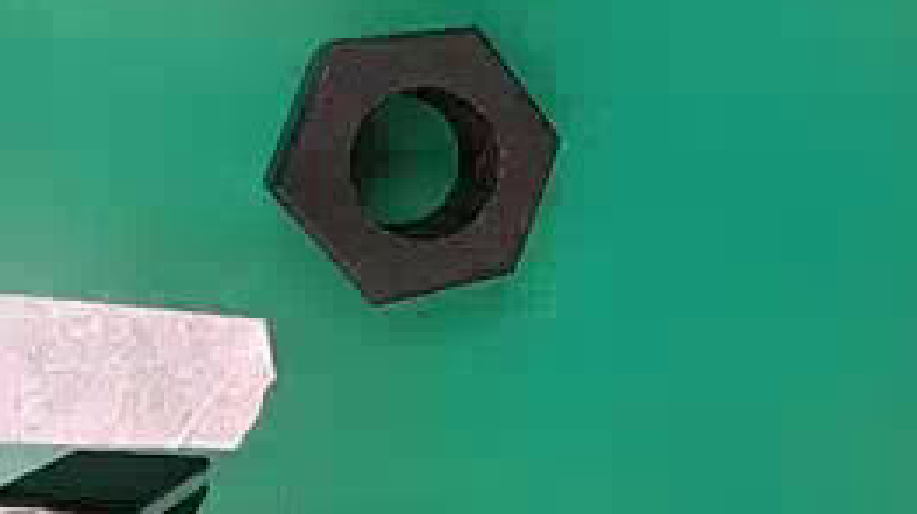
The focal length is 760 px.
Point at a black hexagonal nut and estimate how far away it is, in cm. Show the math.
Pixel: (460, 246)
Edge pixels: (319, 50), (517, 268)
Apparent size = √((517 − 319)² + (268 − 50)²) = 294 px
Actual size ≈ 9.8 cm
Distance = focal length × actual size / apparent size = 760 × 9.8 / 294 = 25.3 cm
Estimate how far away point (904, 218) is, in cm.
41.3
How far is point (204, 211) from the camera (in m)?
0.273
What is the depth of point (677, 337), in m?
0.355
